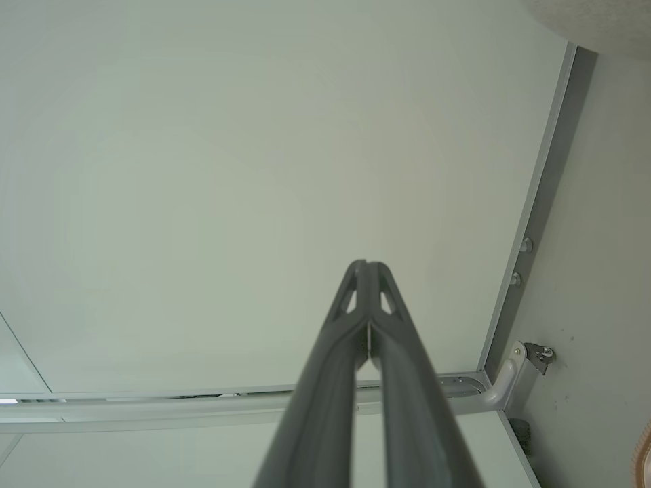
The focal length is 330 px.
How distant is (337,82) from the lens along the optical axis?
0.56 metres

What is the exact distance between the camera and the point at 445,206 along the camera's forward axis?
666 mm

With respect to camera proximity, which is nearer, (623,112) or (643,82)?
(643,82)

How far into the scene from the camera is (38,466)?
0.70 m

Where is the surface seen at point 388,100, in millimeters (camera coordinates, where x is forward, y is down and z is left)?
(573, -251, -112)

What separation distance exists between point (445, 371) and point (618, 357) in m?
0.45

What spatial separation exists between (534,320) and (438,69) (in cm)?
60.8

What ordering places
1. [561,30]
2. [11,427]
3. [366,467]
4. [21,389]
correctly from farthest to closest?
[21,389], [11,427], [366,467], [561,30]

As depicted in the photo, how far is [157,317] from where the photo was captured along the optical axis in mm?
788

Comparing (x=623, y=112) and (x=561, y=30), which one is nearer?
(x=561, y=30)

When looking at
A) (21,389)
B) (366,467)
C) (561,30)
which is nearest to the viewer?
(561,30)

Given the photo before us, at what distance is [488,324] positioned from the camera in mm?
822

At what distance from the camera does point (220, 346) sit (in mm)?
830

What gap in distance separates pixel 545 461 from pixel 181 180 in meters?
0.99

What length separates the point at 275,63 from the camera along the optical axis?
0.55 metres

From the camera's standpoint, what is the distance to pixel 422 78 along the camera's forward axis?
1.819ft

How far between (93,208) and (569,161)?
0.94 m

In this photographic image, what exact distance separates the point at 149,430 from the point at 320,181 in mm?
672

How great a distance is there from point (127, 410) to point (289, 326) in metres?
0.44

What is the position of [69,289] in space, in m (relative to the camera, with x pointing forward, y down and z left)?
(0.742, 0.096, 0.541)

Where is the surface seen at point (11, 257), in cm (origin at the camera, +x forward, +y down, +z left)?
(69.8, 2.8, 62.7)

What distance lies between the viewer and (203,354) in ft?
2.77

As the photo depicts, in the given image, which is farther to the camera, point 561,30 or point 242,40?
point 242,40
